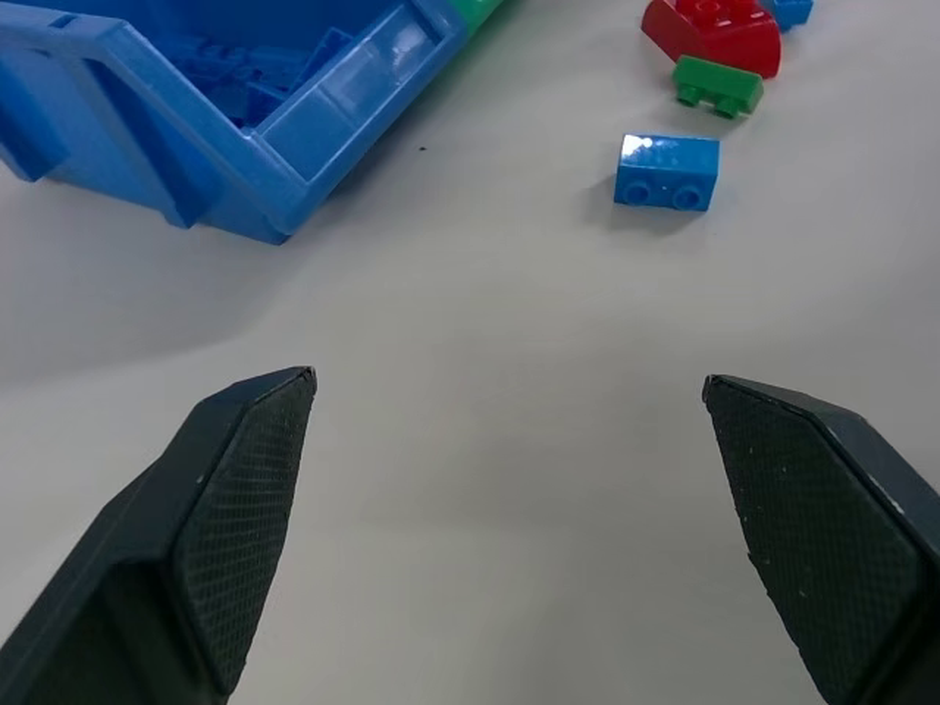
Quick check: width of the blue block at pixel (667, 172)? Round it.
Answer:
3 centimeters.
